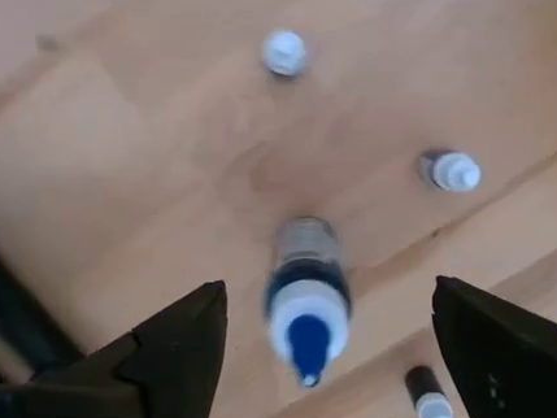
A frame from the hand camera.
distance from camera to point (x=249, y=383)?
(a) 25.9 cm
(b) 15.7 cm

a

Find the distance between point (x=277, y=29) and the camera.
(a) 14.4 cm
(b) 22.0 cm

b

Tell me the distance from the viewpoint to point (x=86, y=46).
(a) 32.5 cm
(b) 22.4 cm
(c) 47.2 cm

b

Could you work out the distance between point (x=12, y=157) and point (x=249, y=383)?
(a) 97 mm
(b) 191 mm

b

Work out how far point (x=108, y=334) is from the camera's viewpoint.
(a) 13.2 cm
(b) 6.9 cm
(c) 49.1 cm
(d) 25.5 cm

d

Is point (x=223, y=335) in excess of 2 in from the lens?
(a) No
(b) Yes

b

